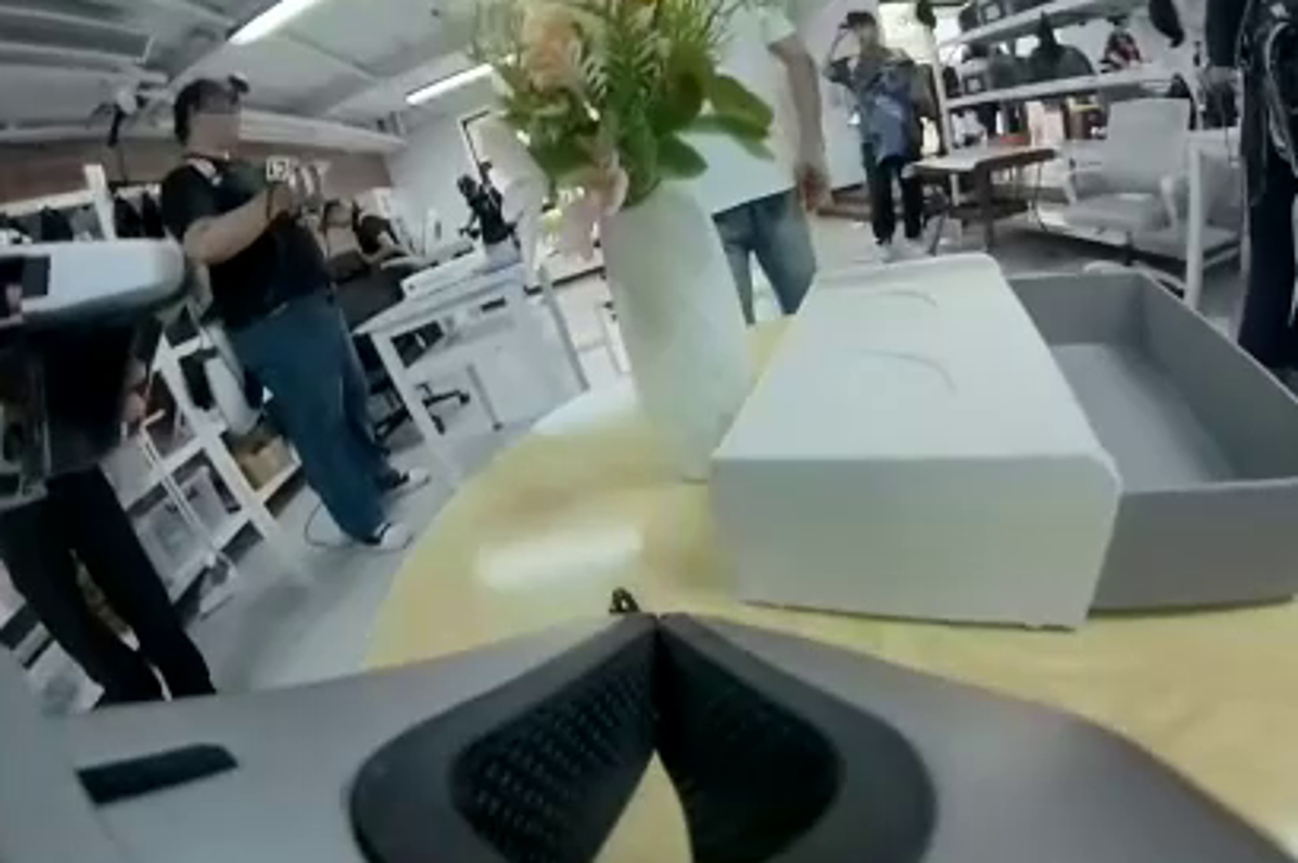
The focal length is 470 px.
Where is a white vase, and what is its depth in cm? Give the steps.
Location: (668, 271)
Endpoints: (627, 345), (741, 317)
Apparent span = sqrt((741 - 627)^2 + (345 - 317)^2) = 117 px
Actual span ≈ 6.5 cm
Depth = focal length * actual span / apparent span = 470 * 6.5 / 117 = 26.1 cm
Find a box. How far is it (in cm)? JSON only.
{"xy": [915, 461], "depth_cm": 14.4}
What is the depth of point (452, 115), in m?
4.51
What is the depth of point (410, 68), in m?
3.60
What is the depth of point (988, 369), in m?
0.18
